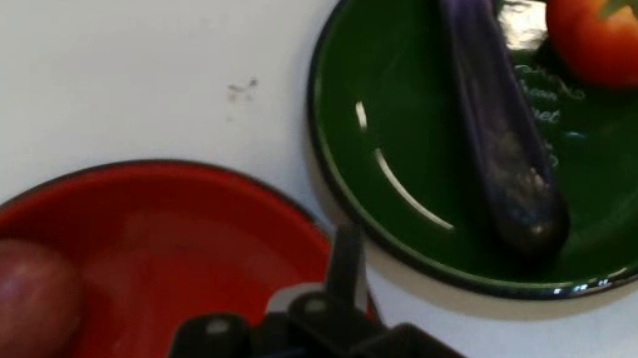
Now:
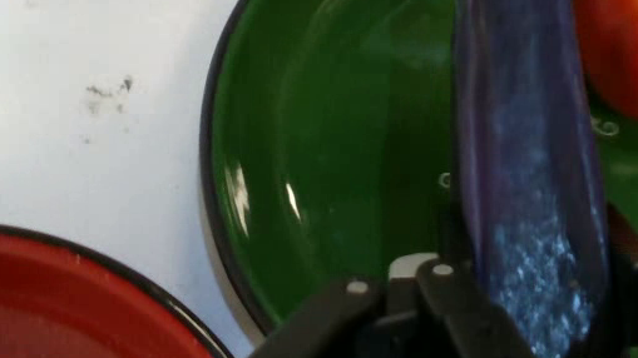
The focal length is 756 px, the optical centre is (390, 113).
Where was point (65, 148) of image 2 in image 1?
[217, 125]
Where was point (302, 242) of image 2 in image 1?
[374, 173]
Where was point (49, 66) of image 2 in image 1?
[204, 75]
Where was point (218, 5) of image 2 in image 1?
[311, 31]
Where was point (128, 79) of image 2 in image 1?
[254, 79]
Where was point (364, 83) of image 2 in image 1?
[410, 74]
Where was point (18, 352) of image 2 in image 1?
[196, 245]
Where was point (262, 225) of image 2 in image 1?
[348, 159]
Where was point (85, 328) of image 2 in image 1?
[240, 225]
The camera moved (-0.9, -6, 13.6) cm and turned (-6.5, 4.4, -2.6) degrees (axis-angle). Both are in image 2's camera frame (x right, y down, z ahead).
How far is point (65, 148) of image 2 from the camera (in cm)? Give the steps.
In image 1: (217, 125)
Lens distortion: small
With the camera's turn undone = (217, 125) rotated by (6.5, -4.4, 2.6) degrees = (155, 29)
Parallax in y = 29 - 148 = -119 px
Pixels from centre = 29 - 113 = -84 px
Depth = (focal length * move down - pixels from centre * move ahead) / parallax = (756 * (-6) - (-84) * 13.6) / (-119) = (-4536 - (-1142.4)) / (-119) = -3393.6 / (-119) = 28.5 cm
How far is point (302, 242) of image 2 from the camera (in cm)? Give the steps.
In image 1: (374, 173)
Lens distortion: small
With the camera's turn undone = (374, 173) rotated by (6.5, -4.4, 2.6) degrees = (315, 85)
Parallax in y = 85 - 242 = -157 px
Pixels from centre = 85 - 113 = -28 px
Depth = (focal length * move down - pixels from centre * move ahead) / parallax = (756 * (-6) - (-28) * 13.6) / (-157) = (-4536 - (-380.8)) / (-157) = -4155.2 / (-157) = 26.5 cm
